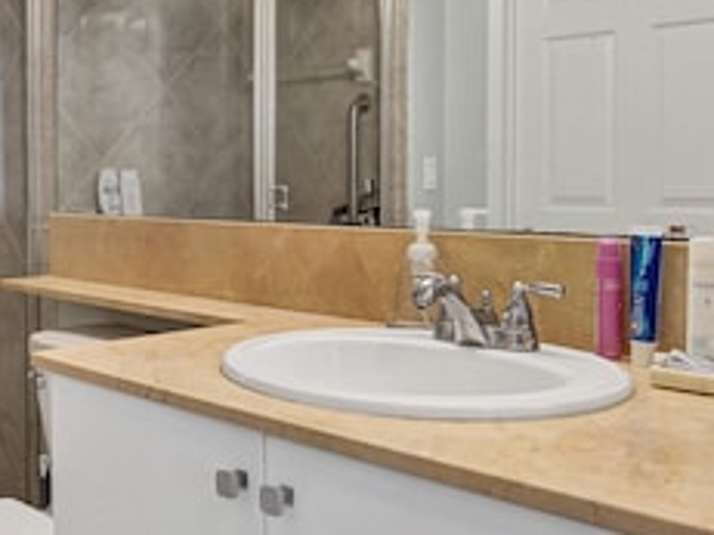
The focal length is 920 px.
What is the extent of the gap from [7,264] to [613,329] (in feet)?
5.16

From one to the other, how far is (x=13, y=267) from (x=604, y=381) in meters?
1.64

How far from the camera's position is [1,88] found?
89.7 inches

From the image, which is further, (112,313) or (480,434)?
(112,313)

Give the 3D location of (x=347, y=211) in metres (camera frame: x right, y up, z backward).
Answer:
(-0.02, 0.11, -1.69)

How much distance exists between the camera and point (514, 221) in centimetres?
146

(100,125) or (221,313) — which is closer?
(221,313)

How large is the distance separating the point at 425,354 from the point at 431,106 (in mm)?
431

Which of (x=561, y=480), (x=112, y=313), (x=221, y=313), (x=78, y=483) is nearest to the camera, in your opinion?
(x=561, y=480)

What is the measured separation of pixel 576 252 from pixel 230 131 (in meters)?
0.86

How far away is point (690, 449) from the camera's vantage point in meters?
0.91

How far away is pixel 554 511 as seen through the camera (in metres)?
0.79

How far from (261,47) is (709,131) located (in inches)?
37.0

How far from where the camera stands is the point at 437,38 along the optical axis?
4.96 feet

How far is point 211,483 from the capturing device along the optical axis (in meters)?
1.08

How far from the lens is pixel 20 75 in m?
2.25

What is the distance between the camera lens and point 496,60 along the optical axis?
144 cm

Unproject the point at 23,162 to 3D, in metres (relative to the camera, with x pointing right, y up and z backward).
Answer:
(-0.85, 0.27, -2.25)

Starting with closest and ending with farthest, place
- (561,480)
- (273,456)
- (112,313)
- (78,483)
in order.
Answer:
(561,480)
(273,456)
(78,483)
(112,313)

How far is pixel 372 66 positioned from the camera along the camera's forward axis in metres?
1.64

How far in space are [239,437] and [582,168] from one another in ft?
2.16

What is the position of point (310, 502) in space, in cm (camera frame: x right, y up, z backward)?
(-5, -24, -97)
